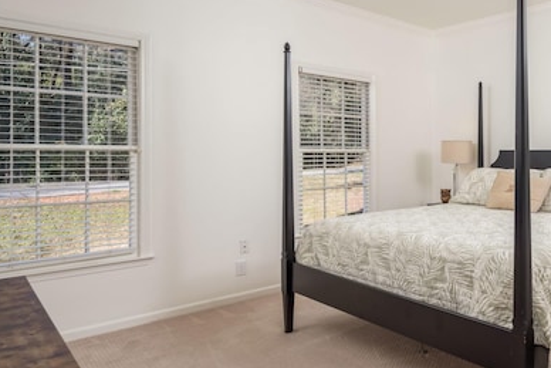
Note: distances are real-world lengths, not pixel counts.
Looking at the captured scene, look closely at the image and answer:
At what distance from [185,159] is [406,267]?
1.81m

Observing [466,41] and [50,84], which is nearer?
[50,84]

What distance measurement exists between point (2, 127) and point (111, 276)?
1150 mm

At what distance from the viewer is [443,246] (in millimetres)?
2311

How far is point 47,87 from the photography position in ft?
9.56

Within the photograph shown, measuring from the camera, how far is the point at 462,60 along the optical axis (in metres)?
4.95

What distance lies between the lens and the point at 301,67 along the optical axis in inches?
161

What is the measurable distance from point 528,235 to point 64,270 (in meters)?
2.62

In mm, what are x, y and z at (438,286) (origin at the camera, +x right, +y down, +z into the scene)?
(783, 487, 2259)

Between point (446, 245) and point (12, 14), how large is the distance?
2751 mm

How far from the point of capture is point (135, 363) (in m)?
2.76

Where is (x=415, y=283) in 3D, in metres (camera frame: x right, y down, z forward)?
(0.71, 0.50, 2.37)

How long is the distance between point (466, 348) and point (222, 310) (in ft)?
6.45

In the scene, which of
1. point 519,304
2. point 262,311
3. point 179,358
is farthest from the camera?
point 262,311

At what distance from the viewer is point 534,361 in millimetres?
1888

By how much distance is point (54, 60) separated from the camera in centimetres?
293

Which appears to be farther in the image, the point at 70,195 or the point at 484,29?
the point at 484,29

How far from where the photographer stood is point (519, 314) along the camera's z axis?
6.10 feet

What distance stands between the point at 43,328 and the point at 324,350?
181 cm

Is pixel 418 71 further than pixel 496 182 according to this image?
Yes

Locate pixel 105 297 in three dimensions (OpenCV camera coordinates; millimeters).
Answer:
(-1112, 740, 3181)

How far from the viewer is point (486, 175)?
4.15 metres

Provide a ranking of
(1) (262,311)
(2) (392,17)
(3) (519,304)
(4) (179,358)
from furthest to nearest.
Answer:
(2) (392,17), (1) (262,311), (4) (179,358), (3) (519,304)
